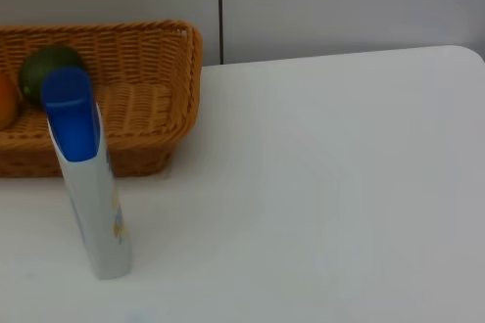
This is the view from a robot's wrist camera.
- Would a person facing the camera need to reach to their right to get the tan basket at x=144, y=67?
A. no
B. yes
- B
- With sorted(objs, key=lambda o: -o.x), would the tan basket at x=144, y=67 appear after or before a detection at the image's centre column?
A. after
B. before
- A
